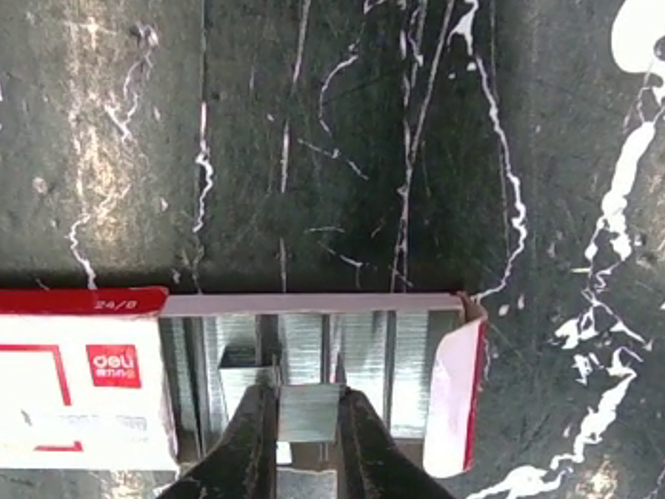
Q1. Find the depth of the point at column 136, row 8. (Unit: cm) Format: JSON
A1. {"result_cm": 12.7}

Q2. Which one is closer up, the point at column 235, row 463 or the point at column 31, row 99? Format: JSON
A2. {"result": "point at column 235, row 463"}

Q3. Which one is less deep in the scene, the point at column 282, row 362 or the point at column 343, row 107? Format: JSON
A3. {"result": "point at column 343, row 107"}

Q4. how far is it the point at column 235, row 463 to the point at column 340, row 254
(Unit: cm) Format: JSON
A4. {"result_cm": 5.5}

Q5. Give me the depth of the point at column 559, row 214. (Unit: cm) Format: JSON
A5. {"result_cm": 14.0}

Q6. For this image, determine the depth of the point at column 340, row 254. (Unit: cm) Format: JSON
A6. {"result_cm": 14.5}

